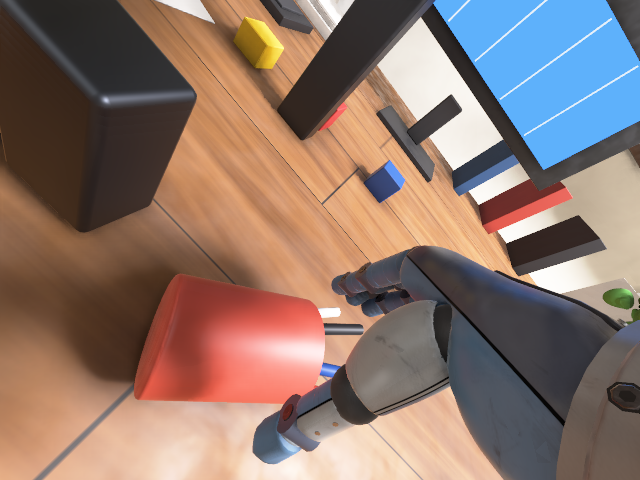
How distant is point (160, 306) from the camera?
154 mm

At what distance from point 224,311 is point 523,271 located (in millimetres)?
1293

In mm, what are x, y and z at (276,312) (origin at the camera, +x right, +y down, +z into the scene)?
(-26, 43, 153)

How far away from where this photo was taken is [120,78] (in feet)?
0.334

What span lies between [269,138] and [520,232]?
2.437 metres

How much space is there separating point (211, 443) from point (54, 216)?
0.170 metres

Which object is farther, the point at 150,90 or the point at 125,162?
the point at 125,162

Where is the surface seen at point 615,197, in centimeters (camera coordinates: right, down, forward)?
(201.5, -29.0, 173.7)

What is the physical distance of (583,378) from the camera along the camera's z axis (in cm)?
4.1

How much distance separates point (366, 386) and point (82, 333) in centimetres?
16.0

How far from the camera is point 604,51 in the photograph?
0.571 m

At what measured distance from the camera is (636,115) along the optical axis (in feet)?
1.965

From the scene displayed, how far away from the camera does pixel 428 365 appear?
69 mm

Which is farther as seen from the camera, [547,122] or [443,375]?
[547,122]

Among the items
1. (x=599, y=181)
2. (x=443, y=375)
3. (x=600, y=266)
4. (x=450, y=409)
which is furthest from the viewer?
(x=600, y=266)

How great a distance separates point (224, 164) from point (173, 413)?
0.217 m

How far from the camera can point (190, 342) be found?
11.9 centimetres

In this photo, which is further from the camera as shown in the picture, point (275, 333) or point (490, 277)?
point (275, 333)

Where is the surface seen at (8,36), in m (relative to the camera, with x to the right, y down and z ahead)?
(-0.115, -0.075, 0.094)

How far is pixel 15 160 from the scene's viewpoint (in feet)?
0.468

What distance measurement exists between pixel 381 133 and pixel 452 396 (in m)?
0.614

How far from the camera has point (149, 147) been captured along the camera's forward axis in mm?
134

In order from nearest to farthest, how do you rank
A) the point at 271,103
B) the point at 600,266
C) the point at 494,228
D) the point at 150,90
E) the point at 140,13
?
the point at 150,90
the point at 140,13
the point at 271,103
the point at 494,228
the point at 600,266
